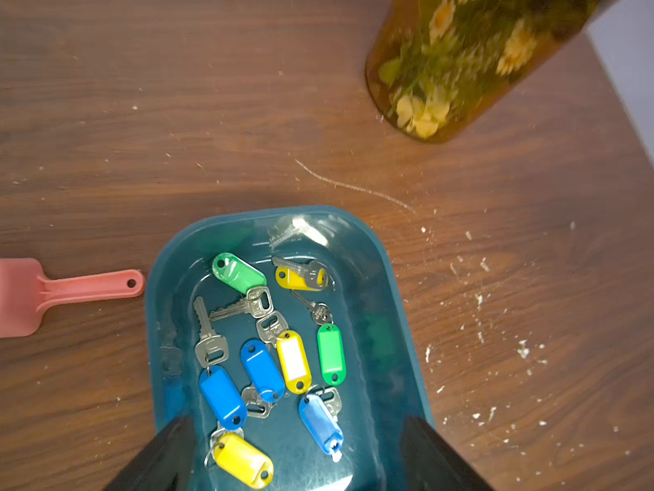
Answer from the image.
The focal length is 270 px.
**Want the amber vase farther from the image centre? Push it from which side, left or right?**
left

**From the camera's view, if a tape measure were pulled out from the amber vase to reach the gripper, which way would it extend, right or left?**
left

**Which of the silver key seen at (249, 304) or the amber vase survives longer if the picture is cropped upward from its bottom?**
the amber vase

